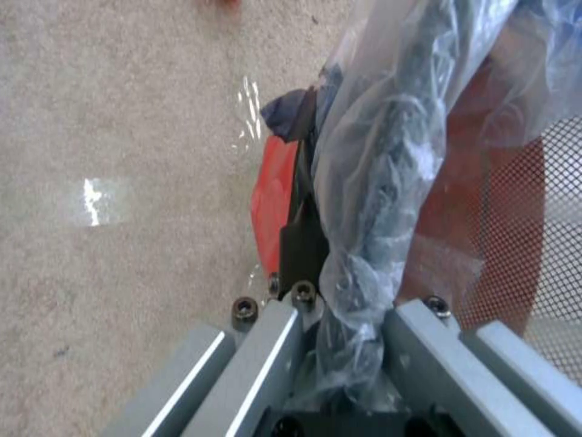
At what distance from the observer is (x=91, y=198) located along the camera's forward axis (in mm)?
354

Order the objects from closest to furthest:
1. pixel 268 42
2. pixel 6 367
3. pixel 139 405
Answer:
pixel 139 405, pixel 6 367, pixel 268 42

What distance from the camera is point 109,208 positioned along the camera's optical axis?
1.182ft

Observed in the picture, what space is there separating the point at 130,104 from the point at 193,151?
86mm

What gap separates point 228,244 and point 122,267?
0.13 m

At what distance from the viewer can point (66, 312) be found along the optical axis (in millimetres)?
345

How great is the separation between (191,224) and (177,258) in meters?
0.04

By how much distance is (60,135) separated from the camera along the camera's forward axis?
0.34 m

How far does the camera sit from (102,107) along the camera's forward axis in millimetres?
357

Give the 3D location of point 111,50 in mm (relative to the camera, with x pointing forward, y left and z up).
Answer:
(360, 222, 151)

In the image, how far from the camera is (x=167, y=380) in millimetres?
73

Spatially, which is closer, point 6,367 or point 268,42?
point 6,367

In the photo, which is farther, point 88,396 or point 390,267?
point 88,396

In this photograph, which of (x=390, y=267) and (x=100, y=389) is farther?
(x=100, y=389)

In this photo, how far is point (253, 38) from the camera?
424 millimetres

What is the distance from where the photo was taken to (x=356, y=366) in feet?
0.28

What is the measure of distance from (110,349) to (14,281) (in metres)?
0.12

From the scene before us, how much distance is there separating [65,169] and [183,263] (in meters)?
0.16

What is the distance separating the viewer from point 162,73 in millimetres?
381

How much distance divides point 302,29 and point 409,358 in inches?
17.45

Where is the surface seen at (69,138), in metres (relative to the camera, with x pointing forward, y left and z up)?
(0.345, 0.262, 0.068)

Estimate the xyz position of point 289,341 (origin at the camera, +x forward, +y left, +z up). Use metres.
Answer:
(0.086, 0.000, -0.028)

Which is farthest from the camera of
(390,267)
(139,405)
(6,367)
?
(6,367)
